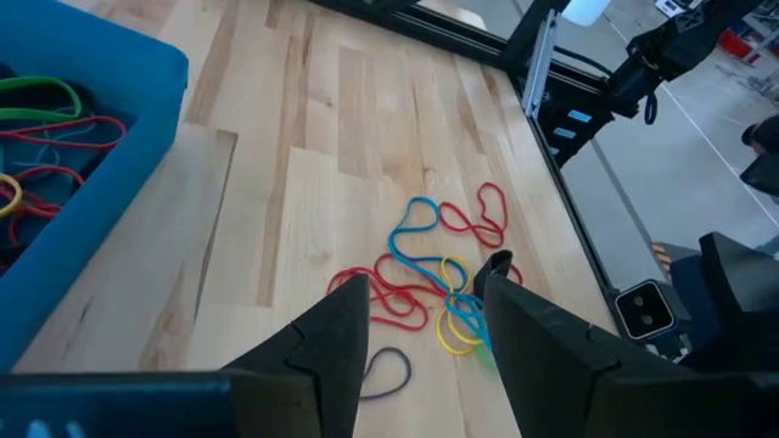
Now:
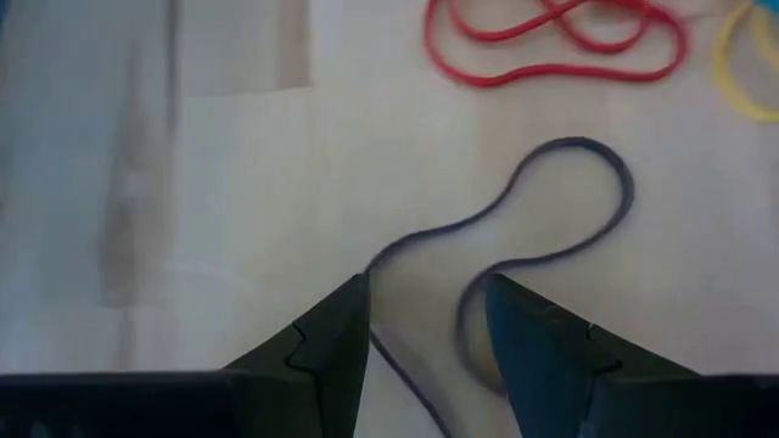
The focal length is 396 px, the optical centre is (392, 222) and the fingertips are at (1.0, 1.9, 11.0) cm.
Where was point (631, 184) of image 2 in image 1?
[410, 369]
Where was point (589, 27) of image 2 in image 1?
[393, 304]
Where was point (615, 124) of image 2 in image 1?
[401, 344]
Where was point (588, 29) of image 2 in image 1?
[393, 305]
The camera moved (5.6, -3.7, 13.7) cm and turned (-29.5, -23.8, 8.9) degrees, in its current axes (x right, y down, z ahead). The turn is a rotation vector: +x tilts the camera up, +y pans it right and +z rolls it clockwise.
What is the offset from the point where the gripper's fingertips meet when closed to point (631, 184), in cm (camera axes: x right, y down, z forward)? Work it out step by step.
In image 1: (410, 369)
Lens distortion: too large to triangulate
Depth ≈ 10.8 cm
Right of the camera = (x − centre x) × depth / focal length = (631 − 392) × 10.8 / 396 = 6.5 cm
Down from the camera = (y − centre y) × depth / focal length = (184 − 222) × 10.8 / 396 = -1.0 cm
From the fingertips = (right, down, depth) − fingertips = (6.5, -1.0, 10.8) − (1.0, 1.9, 11.0) = (5.5, -2.9, -0.2) cm
Would closing now pinch that exact spot? no
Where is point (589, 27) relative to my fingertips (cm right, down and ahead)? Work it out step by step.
In image 1: (393, 304)
Lens distortion: small
Corrected for the turn = (393, 304) rotated by (29.5, 23.8, -8.9) degrees = (571, 74)
Shift in y = 74 − 27 = 47 px
Pixels from centre = 74 − 222 = -148 px
Depth = (focal length × move down − pixels from centre × move ahead) / shift = (396 × (-3.7) − (-148) × 13.7) / 47 = (-1465.2 − (-2027.6)) / 47 = 562.4 / 47 = 12.0 cm
Right of the camera ≈ 6.1 cm
Down from the camera ≈ -6.1 cm
From the fingertips = (right, down, depth) − fingertips = (6.1, -6.1, 12.0) − (1.0, 1.9, 11.0) = (5.1, -8.0, 1.0) cm
Would closing now pinch that exact spot? no
